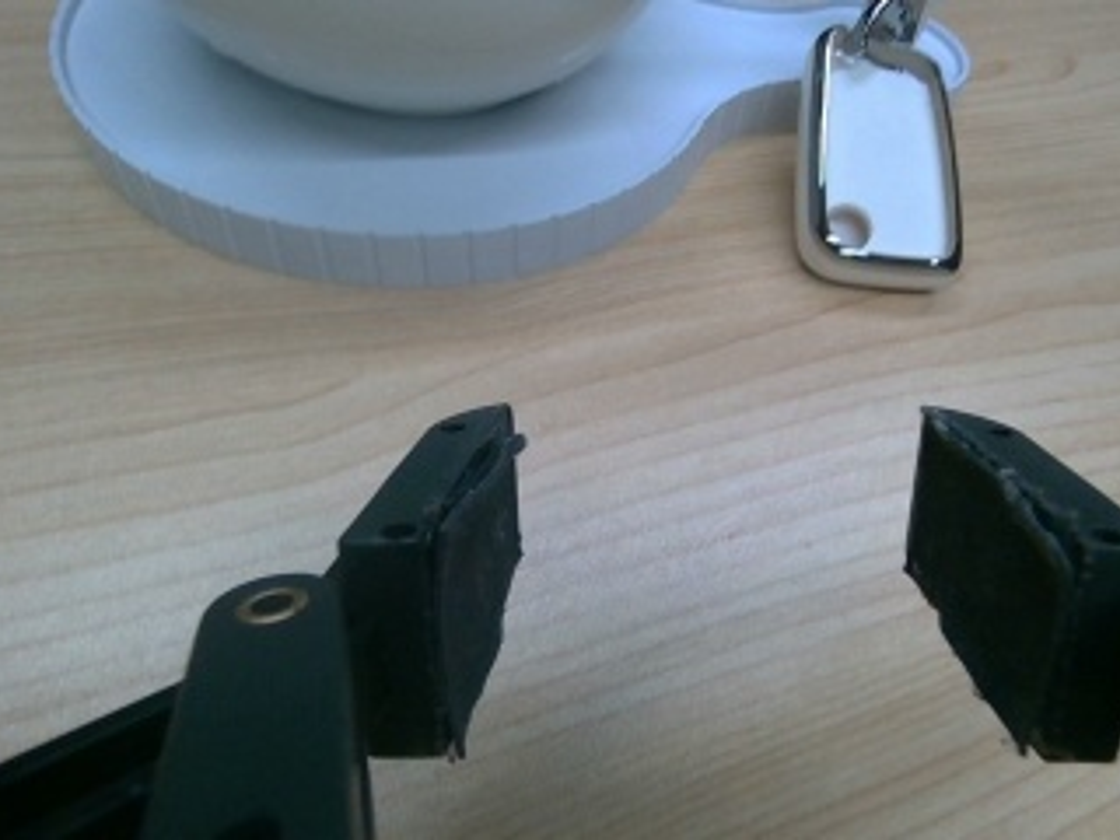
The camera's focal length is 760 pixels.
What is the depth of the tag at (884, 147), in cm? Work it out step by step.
Physical size ≈ 4.0 cm
Endpoints: (799, 147), (953, 147)
Size in the image = 953 - 799 = 154 px
Depth = focal length * physical size / size in the image = 760 * 4.0 / 154 = 19.7 cm
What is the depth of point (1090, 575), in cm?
6.9
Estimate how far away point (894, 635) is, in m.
0.139
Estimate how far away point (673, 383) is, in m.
0.166
